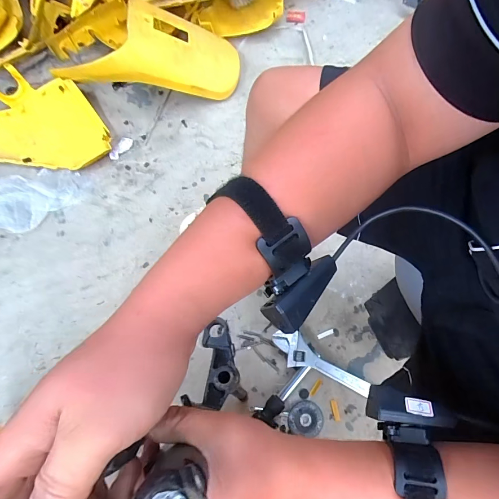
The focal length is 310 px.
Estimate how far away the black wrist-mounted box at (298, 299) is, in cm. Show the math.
Edge pixels: (328, 255), (279, 330)
Real size ≈ 7.2 cm
Apparent size = sqrt((328 - 279)^2 + (330 - 255)^2) = 90 px
Depth = focal length * real size / apparent size = 310 * 7.2 / 90 = 24.8 cm
